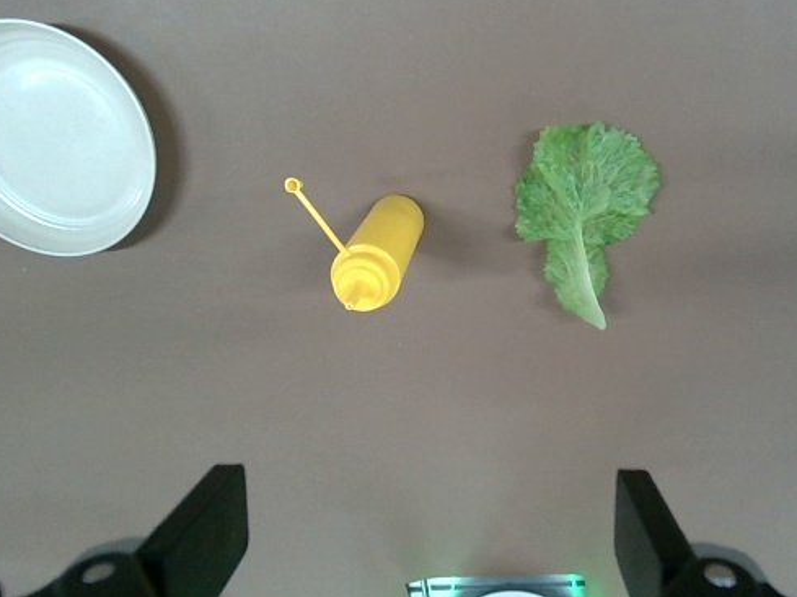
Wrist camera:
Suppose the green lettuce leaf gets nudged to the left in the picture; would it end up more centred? yes
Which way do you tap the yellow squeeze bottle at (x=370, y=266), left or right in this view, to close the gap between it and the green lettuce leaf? right
